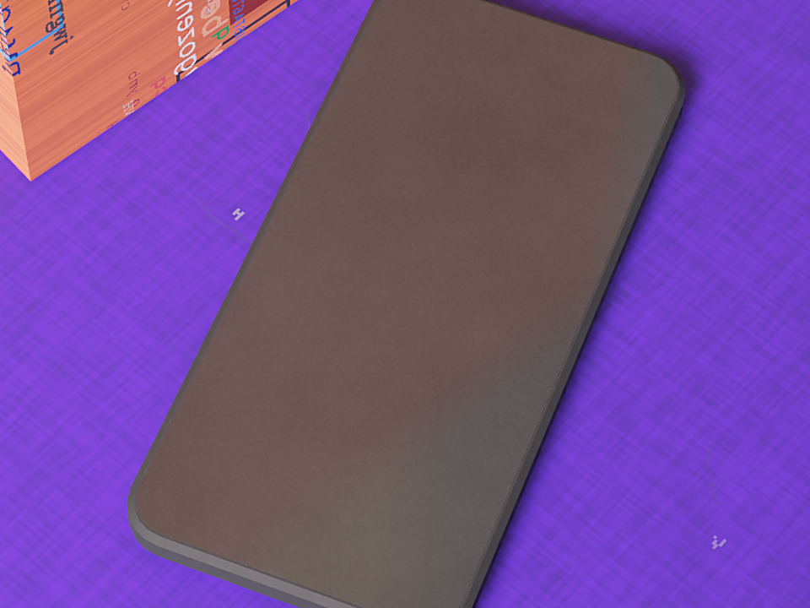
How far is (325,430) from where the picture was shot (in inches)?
24.43

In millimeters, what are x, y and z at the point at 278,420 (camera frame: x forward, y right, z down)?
(622, -27, 25)

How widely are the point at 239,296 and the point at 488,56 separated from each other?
0.085m

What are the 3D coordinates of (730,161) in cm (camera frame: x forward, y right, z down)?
(66.7, 7.4, -3.2)

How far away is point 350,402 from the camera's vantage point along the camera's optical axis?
2.047 feet

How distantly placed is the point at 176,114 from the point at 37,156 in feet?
0.117

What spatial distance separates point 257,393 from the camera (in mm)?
625

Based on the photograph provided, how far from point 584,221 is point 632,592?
8.7 cm

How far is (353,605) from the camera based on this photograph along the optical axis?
0.600 m

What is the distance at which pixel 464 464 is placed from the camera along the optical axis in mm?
617

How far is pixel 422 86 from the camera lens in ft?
2.189

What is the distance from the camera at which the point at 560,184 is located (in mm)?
654

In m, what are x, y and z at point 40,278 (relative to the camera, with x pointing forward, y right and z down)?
(0.649, -0.080, -0.006)

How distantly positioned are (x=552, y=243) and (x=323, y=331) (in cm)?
5.5

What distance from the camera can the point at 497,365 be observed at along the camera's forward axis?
0.629 m

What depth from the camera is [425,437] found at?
2.034 ft

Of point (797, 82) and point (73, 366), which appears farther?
point (797, 82)

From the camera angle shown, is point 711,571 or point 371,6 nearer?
point 711,571

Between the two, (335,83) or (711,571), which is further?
(335,83)
